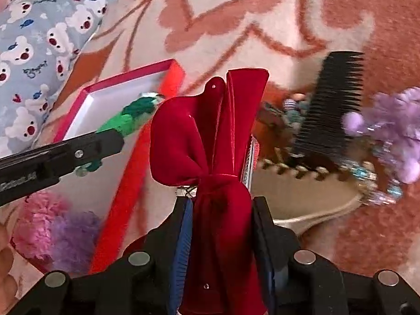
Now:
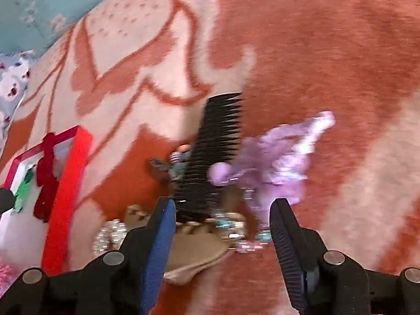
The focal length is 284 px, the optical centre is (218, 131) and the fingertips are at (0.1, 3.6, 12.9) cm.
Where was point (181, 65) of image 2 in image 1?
[292, 18]
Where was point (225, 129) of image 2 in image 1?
[347, 85]
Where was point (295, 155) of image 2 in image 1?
out of view
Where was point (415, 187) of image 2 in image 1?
out of view
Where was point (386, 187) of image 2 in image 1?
out of view
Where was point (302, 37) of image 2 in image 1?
out of view
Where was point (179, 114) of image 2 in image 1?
[291, 64]
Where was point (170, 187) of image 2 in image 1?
[285, 132]
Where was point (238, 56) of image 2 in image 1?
[356, 19]
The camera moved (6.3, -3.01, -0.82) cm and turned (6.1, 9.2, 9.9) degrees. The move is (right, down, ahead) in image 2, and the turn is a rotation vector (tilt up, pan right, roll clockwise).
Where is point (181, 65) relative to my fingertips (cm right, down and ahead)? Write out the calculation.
Match in image 1: (292, 18)
Lens distortion: too large to triangulate
Estimated depth ≈ 35.6 cm
Right of the camera ≈ -4.8 cm
Down from the camera ≈ -8.5 cm
From the fingertips = (right, down, depth) - fingertips = (-4.8, -8.5, 35.6) - (0.1, 3.6, 12.9) = (-4.9, -12.1, 22.7) cm
Is that point where the fingertips would close? no
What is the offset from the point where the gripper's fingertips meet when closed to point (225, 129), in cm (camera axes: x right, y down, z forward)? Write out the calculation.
Match in image 1: (347, 85)
Lens distortion: too large to triangulate
Estimated depth ≈ 25.6 cm
Right of the camera = (x - centre x) × depth / focal length = (225 - 218) × 25.6 / 284 = 0.6 cm
Down from the camera = (y - centre y) × depth / focal length = (129 - 131) × 25.6 / 284 = -0.2 cm
From the fingertips = (right, down, depth) - fingertips = (0.6, -0.2, 25.6) - (0.1, 3.6, 12.9) = (0.5, -3.8, 12.7) cm
Is that point where the fingertips would close? no
